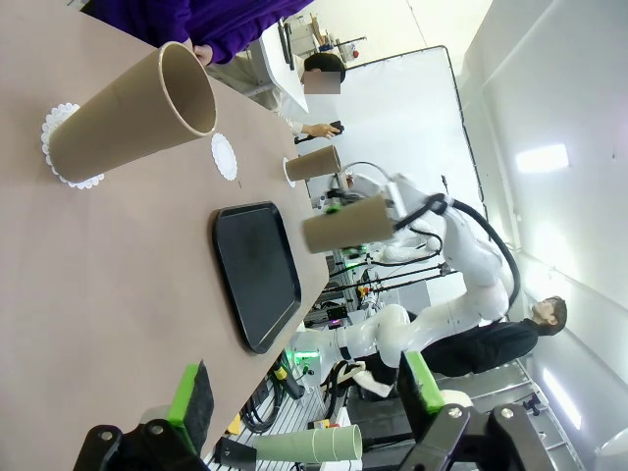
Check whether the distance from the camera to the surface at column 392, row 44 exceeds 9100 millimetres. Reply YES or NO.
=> NO.
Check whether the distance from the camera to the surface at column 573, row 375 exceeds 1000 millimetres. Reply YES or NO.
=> YES.
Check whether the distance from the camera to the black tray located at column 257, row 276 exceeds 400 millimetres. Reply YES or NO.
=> YES.
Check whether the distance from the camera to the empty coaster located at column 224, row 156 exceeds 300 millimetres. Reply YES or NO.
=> YES.
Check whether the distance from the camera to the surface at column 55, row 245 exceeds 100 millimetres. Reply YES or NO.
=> YES.
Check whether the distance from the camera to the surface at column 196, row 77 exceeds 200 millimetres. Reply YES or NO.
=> YES.
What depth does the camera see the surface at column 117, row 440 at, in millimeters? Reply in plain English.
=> Roughly 80 millimetres.
